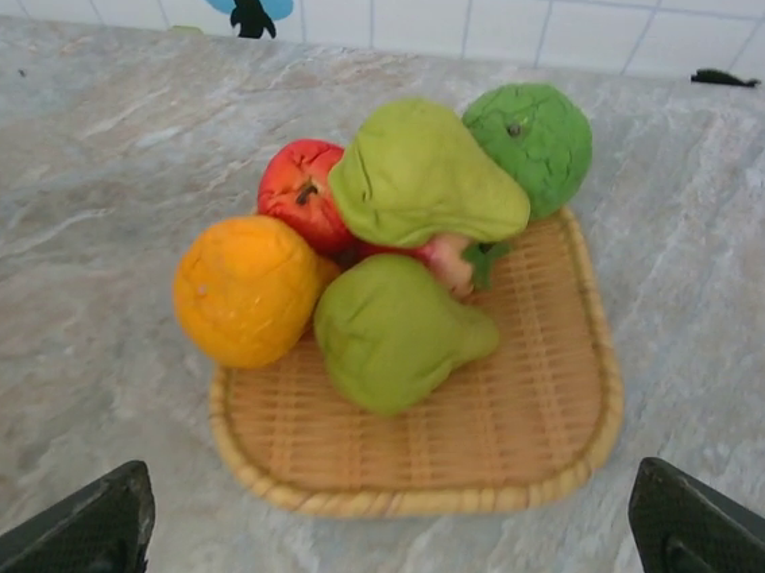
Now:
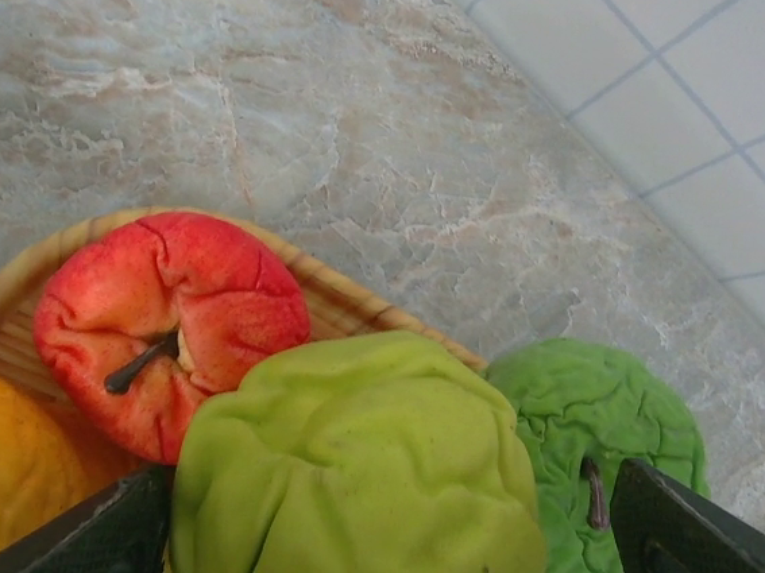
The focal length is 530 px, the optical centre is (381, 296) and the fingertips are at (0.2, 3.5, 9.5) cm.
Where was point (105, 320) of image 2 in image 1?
[284, 187]
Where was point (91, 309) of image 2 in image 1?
[277, 186]
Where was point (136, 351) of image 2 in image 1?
[301, 192]
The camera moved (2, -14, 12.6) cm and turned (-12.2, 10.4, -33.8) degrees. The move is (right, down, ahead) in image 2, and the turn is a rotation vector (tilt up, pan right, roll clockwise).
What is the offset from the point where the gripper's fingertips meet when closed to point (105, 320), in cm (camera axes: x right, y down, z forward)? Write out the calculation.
Match in image 1: (284, 187)
Lens distortion: small
With the camera's turn undone = (284, 187) rotated by (12.2, -10.4, 33.8) degrees = (297, -10)
Disparity in y = -10 - 320 = -330 px
Pixels from centre = -10 - 296 = -306 px
Depth = (focal length × move down - pixels from centre × move ahead) / disparity = (530 × (-14) - (-306) × 12.6) / (-330) = (-7420 - (-3855.6)) / (-330) = -3564.4 / (-330) = 10.8 cm
Right of the camera = (x - centre x) × depth / focal length = (105 - 381) × 10.8 / 530 = -5.6 cm
Down from the camera = (y - centre y) × depth / focal length = (320 - 296) × 10.8 / 530 = 0.5 cm
Offset = (right, down, depth) - fingertips = (-5.6, 0.5, 10.8) - (0.2, 3.5, 9.5) = (-5.8, -3.0, 1.3) cm
Would closing now pinch that exact spot? no
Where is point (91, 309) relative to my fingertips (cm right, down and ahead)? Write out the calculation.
Match in image 1: (277, 186)
Lens distortion: small
With the camera's turn undone = (277, 186) rotated by (12.2, -10.4, 33.8) degrees = (291, -16)
Disparity in y = -16 - 309 = -325 px
Pixels from centre = -16 - 296 = -312 px
Depth = (focal length × move down - pixels from centre × move ahead) / disparity = (530 × (-14) - (-312) × 12.6) / (-325) = (-7420 - (-3931.2)) / (-325) = -3488.8 / (-325) = 10.7 cm
Right of the camera = (x - centre x) × depth / focal length = (91 - 381) × 10.7 / 530 = -5.9 cm
Down from the camera = (y - centre y) × depth / focal length = (309 - 296) × 10.7 / 530 = 0.3 cm
Offset = (right, down, depth) - fingertips = (-5.9, 0.3, 10.7) - (0.2, 3.5, 9.5) = (-6.1, -3.2, 1.2) cm
Would closing now pinch that exact spot? no
